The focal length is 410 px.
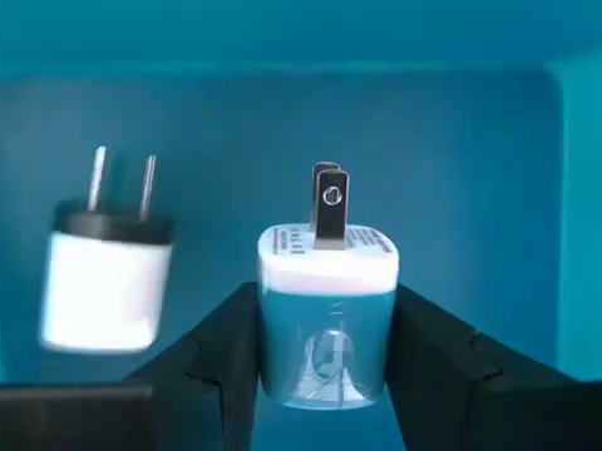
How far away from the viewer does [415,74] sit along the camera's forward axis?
0.512 ft

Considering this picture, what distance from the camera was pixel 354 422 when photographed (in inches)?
6.56

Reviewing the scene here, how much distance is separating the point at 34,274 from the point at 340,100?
11.3 cm

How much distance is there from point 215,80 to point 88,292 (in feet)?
0.241

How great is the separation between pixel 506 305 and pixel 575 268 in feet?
0.118

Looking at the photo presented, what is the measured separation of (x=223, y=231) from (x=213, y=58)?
5.3 centimetres

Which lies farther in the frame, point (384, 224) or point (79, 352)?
point (384, 224)

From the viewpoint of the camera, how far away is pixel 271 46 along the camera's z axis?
4.52 inches

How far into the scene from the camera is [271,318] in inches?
3.27

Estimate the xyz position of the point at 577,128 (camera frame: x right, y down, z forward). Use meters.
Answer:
(0.121, -0.043, 0.181)

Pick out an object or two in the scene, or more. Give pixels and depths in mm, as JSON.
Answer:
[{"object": "white-and-blue charger block", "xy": [327, 311], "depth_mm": 80}]

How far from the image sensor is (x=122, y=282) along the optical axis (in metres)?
0.113

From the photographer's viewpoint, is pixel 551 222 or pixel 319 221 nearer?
pixel 319 221

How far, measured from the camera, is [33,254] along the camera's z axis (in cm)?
11.2

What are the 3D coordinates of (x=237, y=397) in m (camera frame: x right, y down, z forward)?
(-0.011, 0.031, 0.072)

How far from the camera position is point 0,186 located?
10.7cm

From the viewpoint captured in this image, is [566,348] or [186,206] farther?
[566,348]

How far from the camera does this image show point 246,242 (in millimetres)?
138
